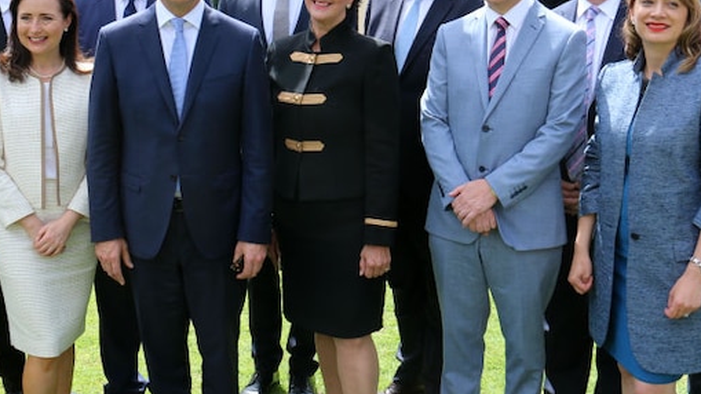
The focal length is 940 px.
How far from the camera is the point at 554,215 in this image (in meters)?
3.82

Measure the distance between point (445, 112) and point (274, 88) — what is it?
0.72 metres

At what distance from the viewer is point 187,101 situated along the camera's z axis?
3660 mm

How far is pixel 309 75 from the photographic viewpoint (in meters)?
3.75

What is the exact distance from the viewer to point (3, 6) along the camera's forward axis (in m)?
4.79

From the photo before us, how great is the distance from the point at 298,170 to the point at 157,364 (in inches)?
39.8

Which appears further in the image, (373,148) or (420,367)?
(420,367)

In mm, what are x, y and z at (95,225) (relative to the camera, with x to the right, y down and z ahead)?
(-1013, 112, 3704)

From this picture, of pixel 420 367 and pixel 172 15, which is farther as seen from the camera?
pixel 420 367

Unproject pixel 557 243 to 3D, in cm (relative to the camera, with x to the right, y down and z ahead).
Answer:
(83, 18, 382)

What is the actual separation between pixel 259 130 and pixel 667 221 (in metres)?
1.56

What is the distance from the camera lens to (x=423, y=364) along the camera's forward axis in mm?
4797

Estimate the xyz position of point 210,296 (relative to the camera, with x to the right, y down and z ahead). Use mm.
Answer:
(-574, 407, 3834)

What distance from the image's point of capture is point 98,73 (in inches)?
144

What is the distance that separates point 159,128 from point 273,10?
1493 millimetres

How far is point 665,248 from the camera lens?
345 centimetres

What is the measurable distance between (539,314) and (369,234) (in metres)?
0.78

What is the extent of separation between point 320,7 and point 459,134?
77 centimetres

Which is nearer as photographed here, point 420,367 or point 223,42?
point 223,42

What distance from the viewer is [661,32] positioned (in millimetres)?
3409

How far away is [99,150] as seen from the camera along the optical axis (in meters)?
3.64
